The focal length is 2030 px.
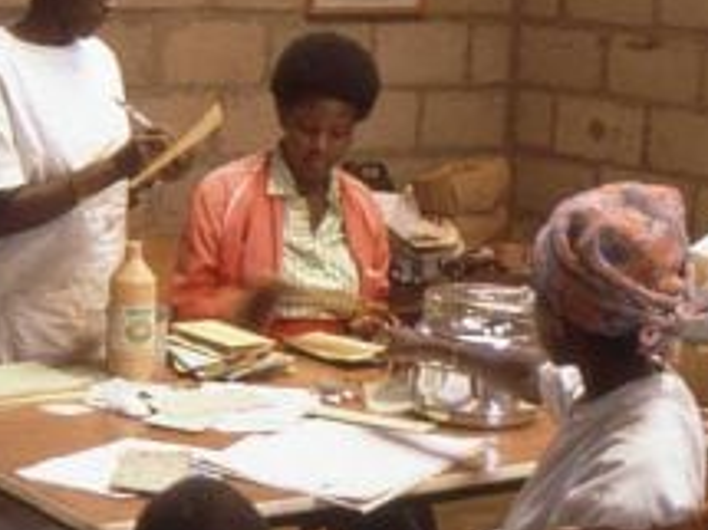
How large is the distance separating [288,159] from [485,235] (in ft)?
9.28

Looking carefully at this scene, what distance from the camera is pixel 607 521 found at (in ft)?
8.31

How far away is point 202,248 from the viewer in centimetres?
396

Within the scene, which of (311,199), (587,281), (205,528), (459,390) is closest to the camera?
(205,528)

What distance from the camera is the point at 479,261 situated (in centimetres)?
483

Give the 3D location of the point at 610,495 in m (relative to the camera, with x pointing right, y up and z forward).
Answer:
(0.32, -0.29, 2.54)

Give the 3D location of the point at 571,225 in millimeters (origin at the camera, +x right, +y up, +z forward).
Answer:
(276, 49, 2618)

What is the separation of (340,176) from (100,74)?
21.9 inches

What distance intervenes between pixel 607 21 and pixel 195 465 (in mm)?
4067

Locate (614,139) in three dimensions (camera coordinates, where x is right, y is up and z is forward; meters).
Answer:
(0.84, 0.40, 6.66)

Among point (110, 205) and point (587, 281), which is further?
point (110, 205)

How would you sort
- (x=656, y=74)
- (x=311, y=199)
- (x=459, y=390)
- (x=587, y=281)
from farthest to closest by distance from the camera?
(x=656, y=74), (x=311, y=199), (x=459, y=390), (x=587, y=281)

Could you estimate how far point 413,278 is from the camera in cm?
446

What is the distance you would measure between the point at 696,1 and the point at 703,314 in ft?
11.2

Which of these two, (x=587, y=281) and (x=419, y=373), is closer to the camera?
(x=587, y=281)

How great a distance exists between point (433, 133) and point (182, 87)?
1052 millimetres

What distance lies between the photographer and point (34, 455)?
2933 millimetres

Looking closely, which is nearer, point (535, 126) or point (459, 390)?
point (459, 390)

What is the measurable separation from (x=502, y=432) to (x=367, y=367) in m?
0.47

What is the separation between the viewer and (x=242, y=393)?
333cm

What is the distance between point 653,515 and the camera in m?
2.54

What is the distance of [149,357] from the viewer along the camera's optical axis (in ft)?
11.2

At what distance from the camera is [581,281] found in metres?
2.60
